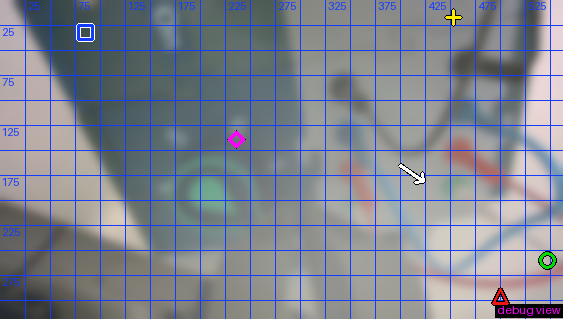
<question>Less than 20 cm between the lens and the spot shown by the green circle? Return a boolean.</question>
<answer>false</answer>
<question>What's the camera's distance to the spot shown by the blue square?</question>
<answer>12.3 cm</answer>
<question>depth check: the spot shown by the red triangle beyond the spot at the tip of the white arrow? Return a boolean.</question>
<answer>true</answer>
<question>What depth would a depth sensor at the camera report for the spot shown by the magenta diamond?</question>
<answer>14.6 cm</answer>
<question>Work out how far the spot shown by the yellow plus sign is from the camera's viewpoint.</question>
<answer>12.2 cm</answer>
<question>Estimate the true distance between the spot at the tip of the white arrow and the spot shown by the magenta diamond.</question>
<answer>10.6 cm</answer>
